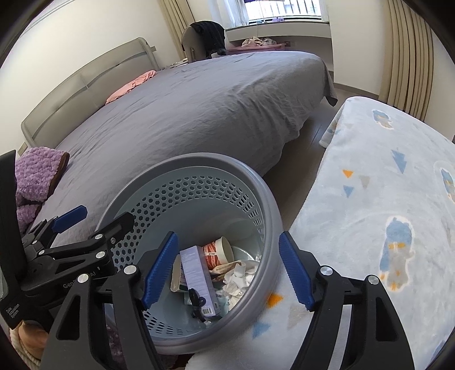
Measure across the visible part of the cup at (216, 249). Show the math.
Physical size ≈ 5.4 cm
Edges: (213, 241), (222, 264)
Size in the image = sqrt((222 - 213)^2 + (264 - 241)^2) = 25 px
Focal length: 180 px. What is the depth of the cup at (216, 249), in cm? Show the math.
Depth = focal length * physical size / size in the image = 180 * 5.4 / 25 = 38.9 cm
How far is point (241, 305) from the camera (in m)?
0.114
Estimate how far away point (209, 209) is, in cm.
33.2
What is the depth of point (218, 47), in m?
1.358
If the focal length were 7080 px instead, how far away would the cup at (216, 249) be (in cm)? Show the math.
Depth = focal length * physical size / size in the image = 7080 * 5.4 / 25 = 1529.3 cm
